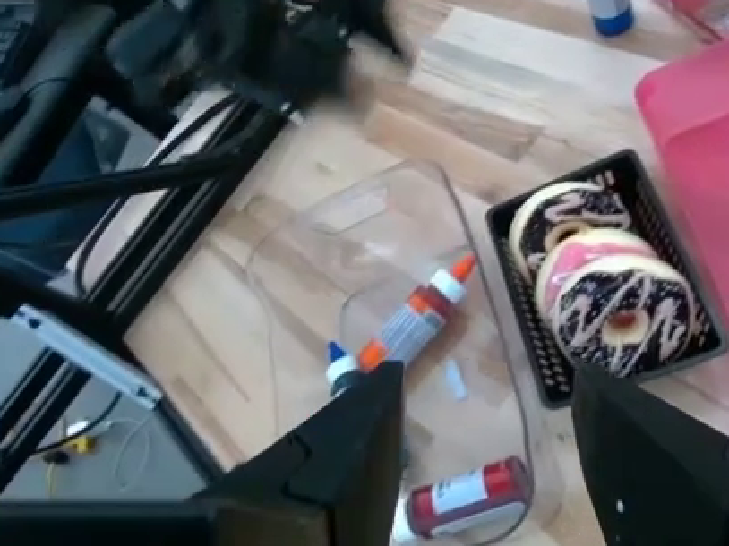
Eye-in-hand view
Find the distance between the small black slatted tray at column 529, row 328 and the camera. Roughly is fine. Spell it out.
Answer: fifteen inches
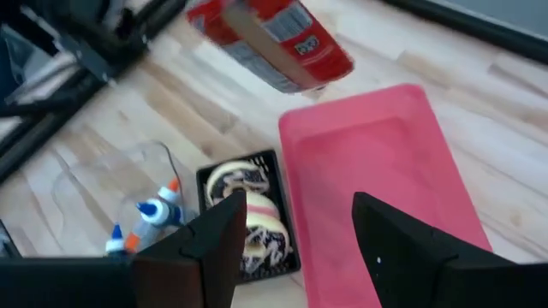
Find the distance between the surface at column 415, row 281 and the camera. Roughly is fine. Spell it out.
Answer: three inches
